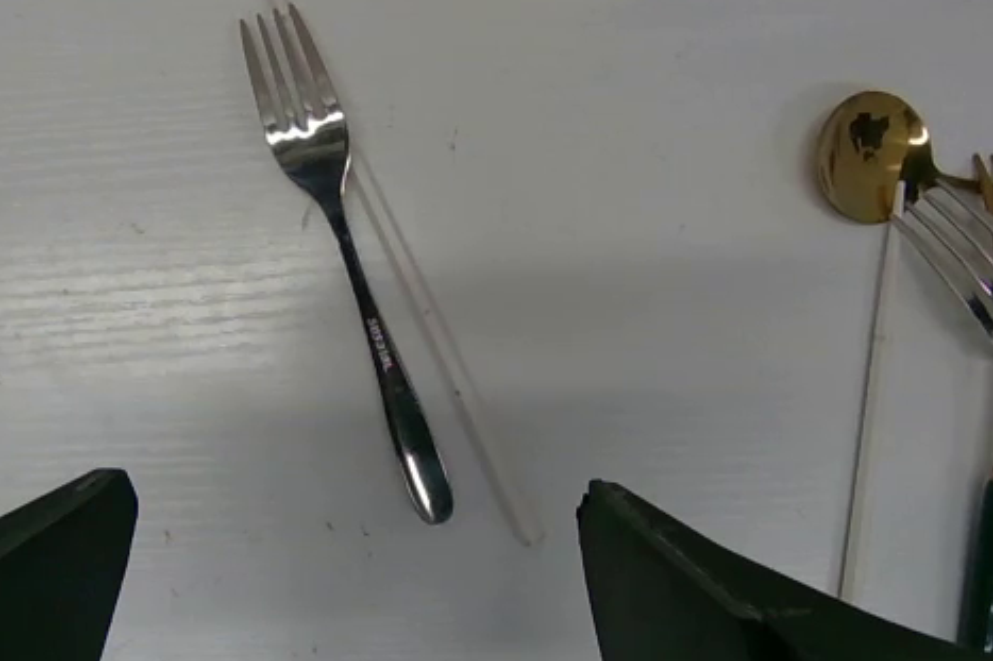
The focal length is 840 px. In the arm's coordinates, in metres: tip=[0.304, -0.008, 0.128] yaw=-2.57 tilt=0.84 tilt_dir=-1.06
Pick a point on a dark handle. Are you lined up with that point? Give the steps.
Dark handle: at (419, 462)
Where the gripper would land if lowered vertically: (340, 435)
Error right in the picture ~ 0.026 m
Error up in the picture ~ -0.008 m
Picture right, in the arm's axes = (cos(yaw), sin(yaw)) = (cos(-2.57), sin(-2.57)) = (-0.841, -0.541)
Picture up, in the arm's axes = (-sin(yaw), cos(yaw)) = (0.541, -0.841)
Move = error right * picture right + error up * picture up = 0.026 * (-0.841, -0.541) + (-0.008) * (0.541, -0.841) = (-0.026, -0.007) m
Target = tip + move = (0.304, -0.008) + (-0.026, -0.007) = (0.278, -0.015) m
Distance to move = sqrt((-0.026)**2 + (-0.007)**2) = 0.027 m
Lined up (within 0.02 m)? 0.027 >= 0.02, so no
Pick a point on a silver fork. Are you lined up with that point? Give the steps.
Silver fork: at (296, 100)
Where the gripper would land if lowered vertically: (340, 435)
Error right in the picture ~ -0.014 m
Error up in the picture ~ 0.103 m
Picture right, in the arm's axes = (cos(yaw), sin(yaw)) = (cos(-2.57), sin(-2.57)) = (-0.841, -0.541)
Picture up, in the arm's axes = (-sin(yaw), cos(yaw)) = (0.541, -0.841)
Move = error right * picture right + error up * picture up = -0.014 * (-0.841, -0.541) + 0.103 * (0.541, -0.841) = (0.067, -0.079) m
Target = tip + move = (0.304, -0.008) + (0.067, -0.079) = (0.371, -0.087) m
Distance to move = sqrt(0.067**2 + (-0.079)**2) = 0.104 m
Lined up (within 0.02 m)? 0.104 >= 0.02, so no
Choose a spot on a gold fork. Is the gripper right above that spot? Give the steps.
Gold fork: at (991, 574)
Where the gripper would land if lowered vertically: (340, 435)
Error right in the picture ~ 0.220 m
Error up in the picture ~ -0.046 m
Picture right, in the arm's axes = (cos(yaw), sin(yaw)) = (cos(-2.57), sin(-2.57)) = (-0.841, -0.541)
Picture up, in the arm's axes = (-sin(yaw), cos(yaw)) = (0.541, -0.841)
Move = error right * picture right + error up * picture up = 0.220 * (-0.841, -0.541) + (-0.046) * (0.541, -0.841) = (-0.210, -0.080) m
Target = tip + move = (0.304, -0.008) + (-0.210, -0.080) = (0.094, -0.088) m
Distance to move = sqrt((-0.210)**2 + (-0.080)**2) = 0.225 m
Lined up (within 0.02 m)? 0.225 >= 0.02, so no
